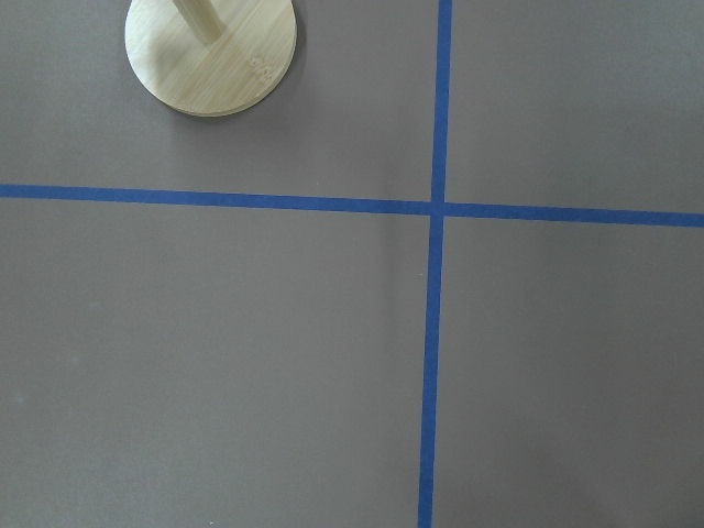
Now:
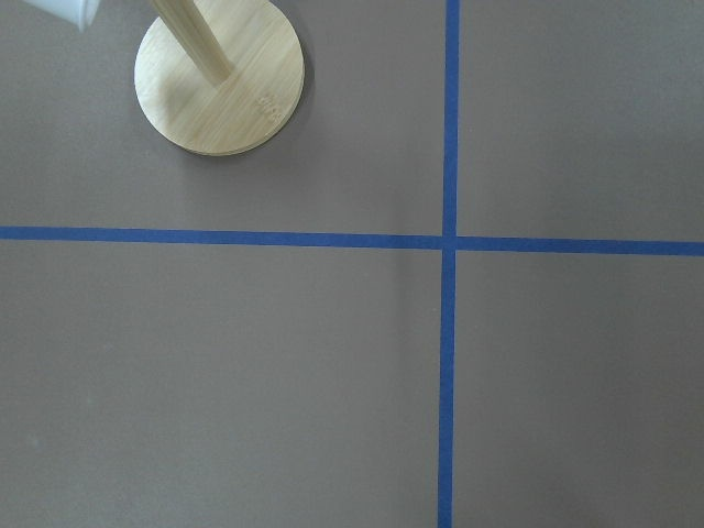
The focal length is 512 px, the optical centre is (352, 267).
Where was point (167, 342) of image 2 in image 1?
[154, 302]
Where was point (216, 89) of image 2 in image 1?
[207, 49]
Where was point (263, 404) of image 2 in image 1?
[249, 365]
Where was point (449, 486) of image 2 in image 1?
[431, 448]
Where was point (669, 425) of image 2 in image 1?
[648, 391]
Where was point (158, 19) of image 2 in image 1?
out of view
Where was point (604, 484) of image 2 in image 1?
[583, 448]
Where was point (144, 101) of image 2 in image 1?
[134, 60]
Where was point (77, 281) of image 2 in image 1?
[64, 239]
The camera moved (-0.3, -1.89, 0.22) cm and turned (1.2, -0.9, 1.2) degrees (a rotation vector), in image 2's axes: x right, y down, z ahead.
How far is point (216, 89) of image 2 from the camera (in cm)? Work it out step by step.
Same point in image 1: (207, 49)
Lens distortion: small
With the camera's turn undone = (207, 49) rotated by (-1.2, 0.9, -1.2) degrees = (212, 65)
Parallax in y = 65 - 89 = -24 px
Pixels from centre = 65 - 267 = -202 px
Depth = (focal length × move down - pixels from centre × move ahead) / parallax = (512 × (-1.89) - (-202) × 0.22) / (-24) = (-967.68 - (-44.44)) / (-24) = -923.24 / (-24) = 38.5 cm
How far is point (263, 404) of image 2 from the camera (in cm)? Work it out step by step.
Same point in image 1: (249, 365)
Lens distortion: small
With the camera's turn undone = (249, 365) rotated by (-1.2, 0.9, -1.2) degrees = (259, 378)
Parallax in y = 378 - 404 = -26 px
Pixels from centre = 378 - 267 = 111 px
Depth = (focal length × move down - pixels from centre × move ahead) / parallax = (512 × (-1.89) - 111 × 0.22) / (-26) = (-967.68 - 24.42) / (-26) = -992.1 / (-26) = 38.2 cm
